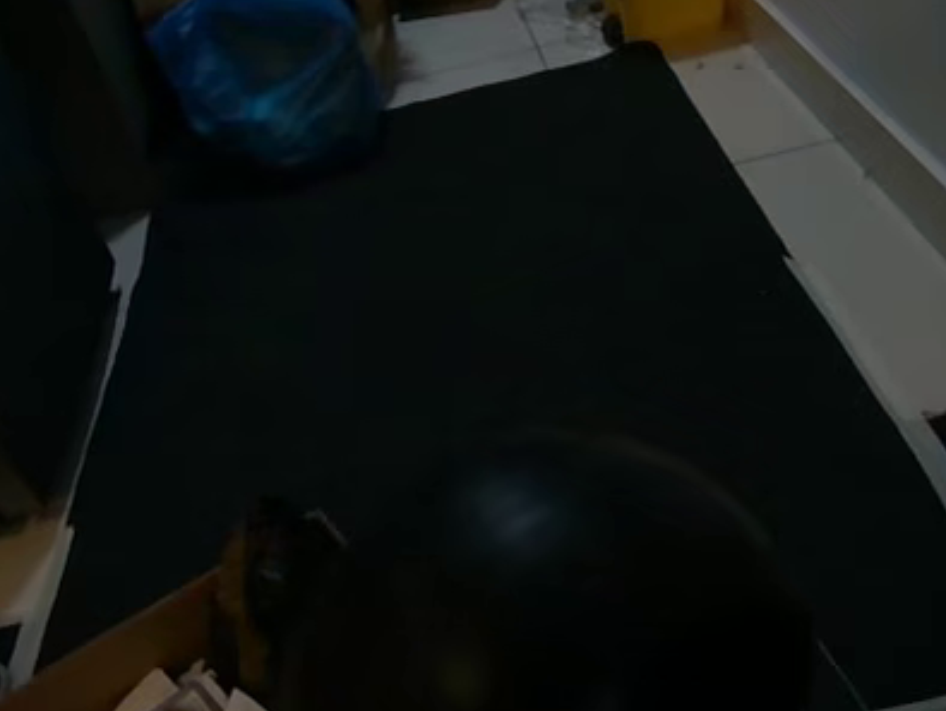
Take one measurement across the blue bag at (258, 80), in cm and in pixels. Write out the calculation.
Actual size: about 30.3 cm
Edges: (187, 116), (357, 32)
Apparent size = sqrt((357 - 187)^2 + (116 - 32)^2) = 190 px
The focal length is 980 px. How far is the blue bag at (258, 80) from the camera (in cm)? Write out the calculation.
Distance from the camera = focal length * actual size / apparent size = 980 * 30.3 / 190 = 156.3 cm
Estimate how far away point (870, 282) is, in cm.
113.7
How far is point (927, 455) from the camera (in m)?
0.937
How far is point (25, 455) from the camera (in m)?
1.082
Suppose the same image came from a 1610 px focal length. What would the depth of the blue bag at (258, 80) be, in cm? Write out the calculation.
Distance from the camera = focal length * actual size / apparent size = 1610 * 30.3 / 190 = 256.8 cm
